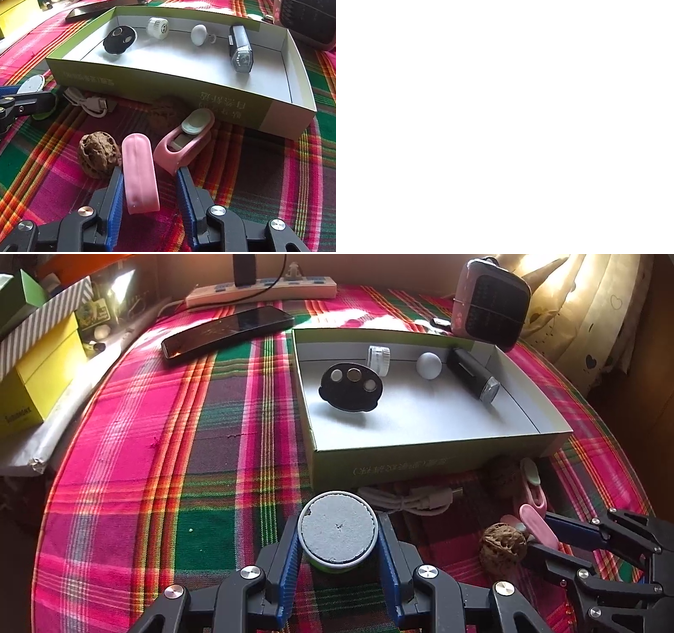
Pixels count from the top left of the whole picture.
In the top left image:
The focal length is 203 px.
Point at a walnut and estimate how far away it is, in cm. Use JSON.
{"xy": [99, 154], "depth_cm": 11.9}
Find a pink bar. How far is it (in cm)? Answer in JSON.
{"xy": [140, 181], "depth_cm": 10.9}
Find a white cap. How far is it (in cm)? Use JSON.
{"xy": [157, 27], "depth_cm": 22.6}
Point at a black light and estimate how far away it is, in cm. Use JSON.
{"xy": [241, 53], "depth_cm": 17.2}
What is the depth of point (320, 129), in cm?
13.8
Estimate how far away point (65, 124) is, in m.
0.173
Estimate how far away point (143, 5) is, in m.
0.334
